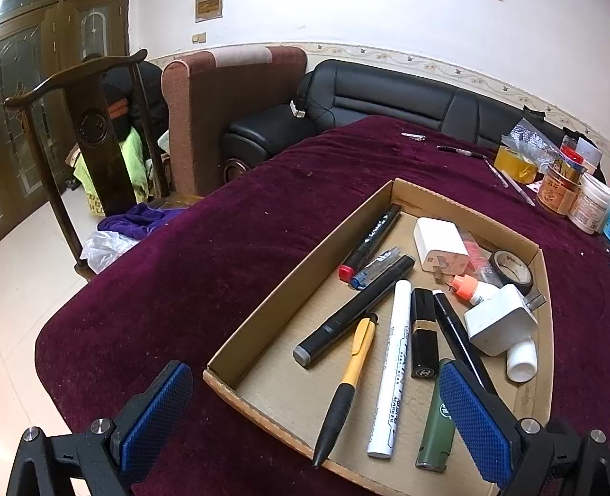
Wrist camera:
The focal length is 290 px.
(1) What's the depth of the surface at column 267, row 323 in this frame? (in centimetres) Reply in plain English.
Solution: From the lens, the surface at column 267, row 323 is about 18.3 centimetres away.
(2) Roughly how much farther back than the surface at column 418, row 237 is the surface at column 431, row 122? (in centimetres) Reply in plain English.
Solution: The surface at column 431, row 122 is more remote from the camera than the surface at column 418, row 237 by 101.5 centimetres.
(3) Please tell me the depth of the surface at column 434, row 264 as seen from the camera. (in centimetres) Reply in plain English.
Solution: The depth of the surface at column 434, row 264 is 24.9 centimetres.
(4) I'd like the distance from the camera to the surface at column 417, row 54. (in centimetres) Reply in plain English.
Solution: From the look of it, the surface at column 417, row 54 is 130.5 centimetres from the camera.
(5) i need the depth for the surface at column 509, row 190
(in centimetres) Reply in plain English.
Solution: Looking through the camera, the surface at column 509, row 190 is about 44.7 centimetres away.
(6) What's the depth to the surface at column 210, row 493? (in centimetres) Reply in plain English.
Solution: The estimated depth of the surface at column 210, row 493 from the camera is 10.9 centimetres.
